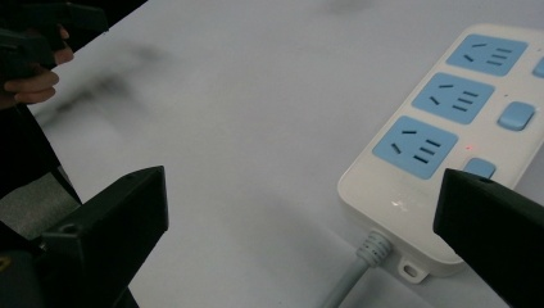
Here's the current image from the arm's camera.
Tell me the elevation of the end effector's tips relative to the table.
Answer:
3.2 inches
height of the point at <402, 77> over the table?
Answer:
0.0 inches
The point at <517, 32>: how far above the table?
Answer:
1.1 inches
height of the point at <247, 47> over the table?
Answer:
0.0 inches
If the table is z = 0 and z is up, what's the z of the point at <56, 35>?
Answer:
3.3 inches
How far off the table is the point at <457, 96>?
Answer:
1.1 inches
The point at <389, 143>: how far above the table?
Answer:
1.1 inches
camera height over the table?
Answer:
6.8 inches
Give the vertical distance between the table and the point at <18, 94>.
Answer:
2.3 inches
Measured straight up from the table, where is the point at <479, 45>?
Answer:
1.1 inches
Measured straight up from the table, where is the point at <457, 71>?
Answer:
1.1 inches
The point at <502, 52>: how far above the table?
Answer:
1.1 inches
